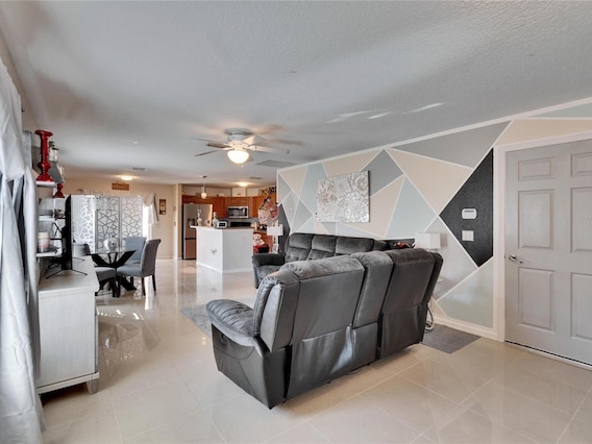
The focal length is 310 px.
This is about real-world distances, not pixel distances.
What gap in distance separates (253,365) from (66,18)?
2.35 meters

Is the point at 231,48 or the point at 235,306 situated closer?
the point at 231,48

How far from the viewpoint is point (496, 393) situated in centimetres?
245

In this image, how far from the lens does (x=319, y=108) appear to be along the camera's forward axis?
3.19m

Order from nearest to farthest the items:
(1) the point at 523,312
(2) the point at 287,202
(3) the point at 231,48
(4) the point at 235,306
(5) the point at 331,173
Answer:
(3) the point at 231,48, (4) the point at 235,306, (1) the point at 523,312, (5) the point at 331,173, (2) the point at 287,202

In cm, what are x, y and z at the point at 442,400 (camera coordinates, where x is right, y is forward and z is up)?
(107, 233, -131)

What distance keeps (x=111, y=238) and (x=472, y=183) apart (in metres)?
6.03

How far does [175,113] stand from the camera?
323 centimetres

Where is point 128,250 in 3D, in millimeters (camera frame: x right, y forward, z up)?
(-3092, 5706, -527)

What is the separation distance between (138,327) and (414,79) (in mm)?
3896

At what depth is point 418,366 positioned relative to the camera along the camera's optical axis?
2.86 m

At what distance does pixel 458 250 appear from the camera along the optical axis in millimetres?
3886

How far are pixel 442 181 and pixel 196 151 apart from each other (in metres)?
3.67

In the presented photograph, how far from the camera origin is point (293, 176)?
21.3ft

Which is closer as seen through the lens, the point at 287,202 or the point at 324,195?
the point at 324,195

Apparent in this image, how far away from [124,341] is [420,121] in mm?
4045

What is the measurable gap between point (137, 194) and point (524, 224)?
9521 millimetres

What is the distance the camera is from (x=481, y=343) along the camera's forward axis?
344cm

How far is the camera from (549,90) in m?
2.76

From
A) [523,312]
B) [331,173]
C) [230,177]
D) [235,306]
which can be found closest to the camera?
[235,306]

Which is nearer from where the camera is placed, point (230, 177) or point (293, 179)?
point (293, 179)

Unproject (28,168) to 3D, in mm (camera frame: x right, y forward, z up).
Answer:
(-1518, 1739, 305)

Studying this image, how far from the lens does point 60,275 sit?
265 centimetres
